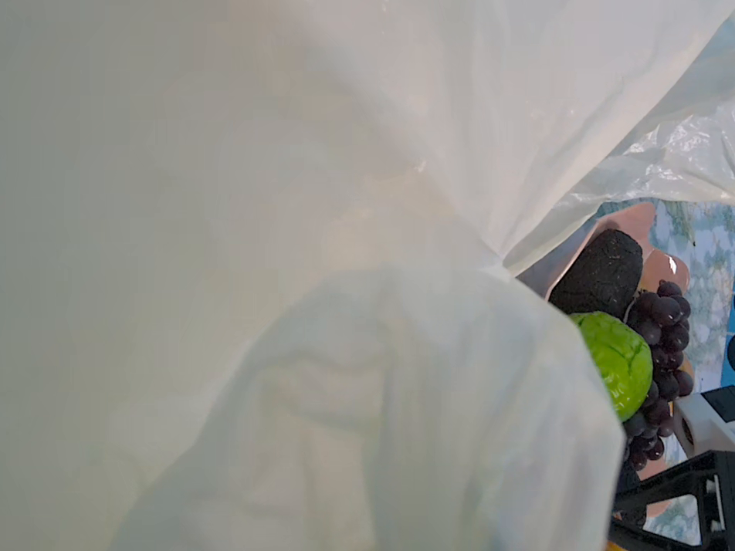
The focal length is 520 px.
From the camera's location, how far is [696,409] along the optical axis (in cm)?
33.1

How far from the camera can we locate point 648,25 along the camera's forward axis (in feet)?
0.49

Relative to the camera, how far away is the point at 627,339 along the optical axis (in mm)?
293

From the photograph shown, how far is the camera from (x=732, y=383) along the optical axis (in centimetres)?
73.7

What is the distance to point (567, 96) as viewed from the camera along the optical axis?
14.5cm
